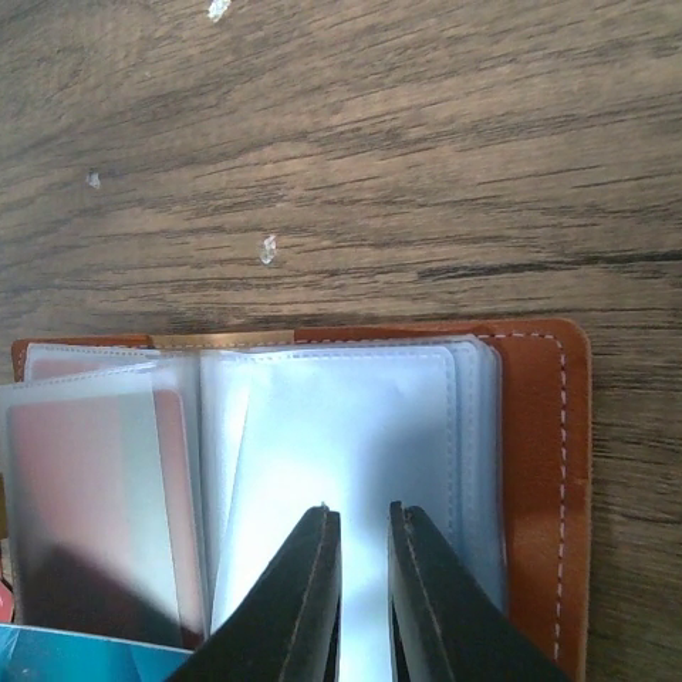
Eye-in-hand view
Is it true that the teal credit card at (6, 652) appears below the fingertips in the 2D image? yes
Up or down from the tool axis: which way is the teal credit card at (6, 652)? down
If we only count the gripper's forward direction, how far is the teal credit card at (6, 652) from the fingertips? roughly 0.2in
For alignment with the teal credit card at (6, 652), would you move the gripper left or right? left
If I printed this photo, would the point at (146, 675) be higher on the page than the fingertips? no
